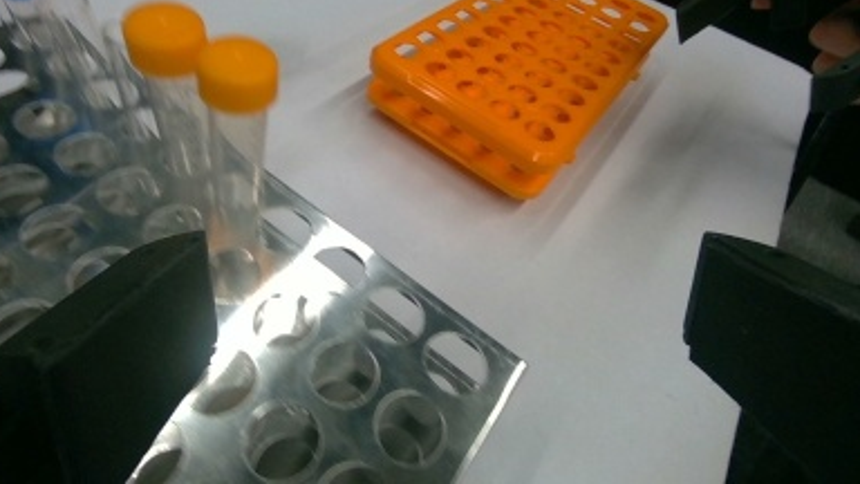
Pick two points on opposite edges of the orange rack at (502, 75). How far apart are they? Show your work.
Real size ≈ 12.6 cm
Edges: (440, 9), (600, 116)
Size in the image = √((600 - 440)² + (116 - 9)²) = 192 px
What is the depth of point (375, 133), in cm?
31.0
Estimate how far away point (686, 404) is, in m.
0.232
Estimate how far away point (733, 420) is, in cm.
23.1
